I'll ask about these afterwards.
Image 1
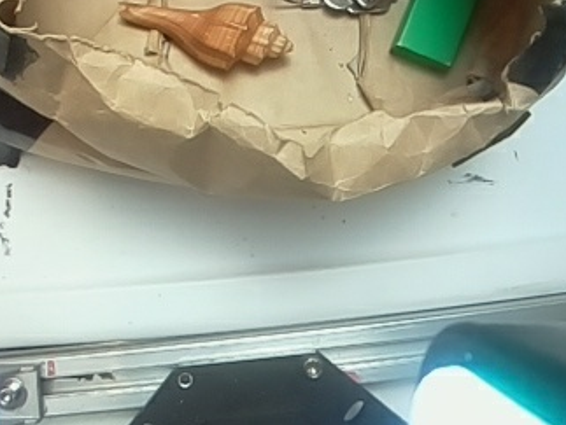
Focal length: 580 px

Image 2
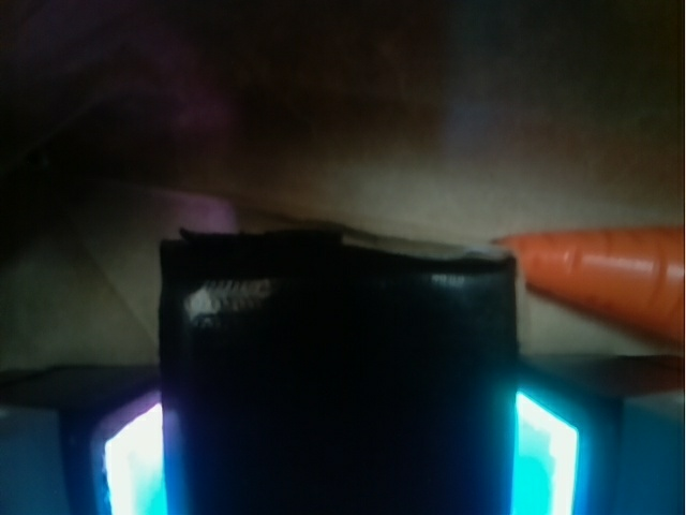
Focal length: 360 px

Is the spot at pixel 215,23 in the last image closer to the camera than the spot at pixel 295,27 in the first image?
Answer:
yep
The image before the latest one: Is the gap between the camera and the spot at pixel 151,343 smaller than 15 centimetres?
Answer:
nope
